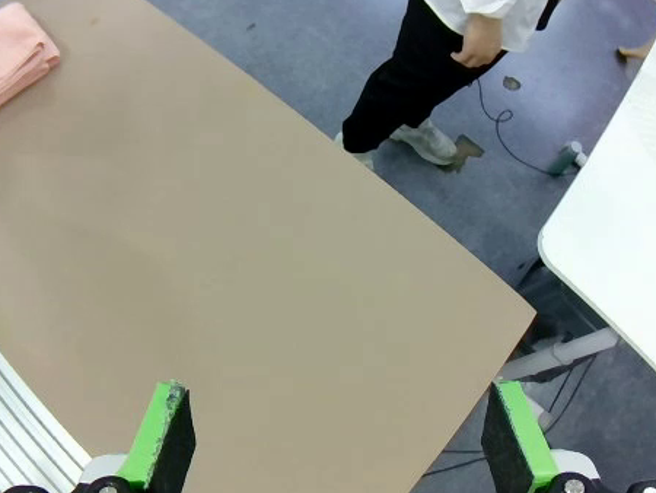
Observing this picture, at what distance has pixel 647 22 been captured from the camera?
2496 millimetres

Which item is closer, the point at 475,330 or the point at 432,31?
the point at 475,330

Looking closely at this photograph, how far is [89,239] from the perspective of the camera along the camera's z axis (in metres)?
0.74

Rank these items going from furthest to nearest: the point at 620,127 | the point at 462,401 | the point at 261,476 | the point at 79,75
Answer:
the point at 620,127, the point at 79,75, the point at 462,401, the point at 261,476

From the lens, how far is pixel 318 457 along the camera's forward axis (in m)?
0.67

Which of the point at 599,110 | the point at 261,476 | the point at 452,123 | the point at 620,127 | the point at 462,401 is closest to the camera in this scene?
the point at 261,476

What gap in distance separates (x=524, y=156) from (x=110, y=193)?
5.495 feet

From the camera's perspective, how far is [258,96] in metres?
0.86

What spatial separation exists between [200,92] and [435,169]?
121.4 cm

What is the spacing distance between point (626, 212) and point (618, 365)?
1.08 m

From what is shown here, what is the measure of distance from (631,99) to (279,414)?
984 mm

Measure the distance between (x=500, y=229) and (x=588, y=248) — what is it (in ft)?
3.31

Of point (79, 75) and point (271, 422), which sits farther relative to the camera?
point (79, 75)

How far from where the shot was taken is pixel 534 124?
6.729ft

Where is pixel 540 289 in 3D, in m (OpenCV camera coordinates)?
(0.641, 0.128, 1.506)

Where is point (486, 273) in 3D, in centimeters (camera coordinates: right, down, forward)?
(24.8, 4.2, 80.3)

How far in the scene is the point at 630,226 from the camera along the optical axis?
0.89 meters

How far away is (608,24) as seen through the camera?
2.41m

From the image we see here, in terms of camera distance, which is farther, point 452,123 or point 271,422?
point 452,123

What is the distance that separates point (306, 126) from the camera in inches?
33.54

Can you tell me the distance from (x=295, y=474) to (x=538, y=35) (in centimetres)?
233.2

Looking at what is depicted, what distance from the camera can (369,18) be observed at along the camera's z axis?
2.13 m

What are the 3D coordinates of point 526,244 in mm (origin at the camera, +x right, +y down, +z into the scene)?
(730, -10, 1845)
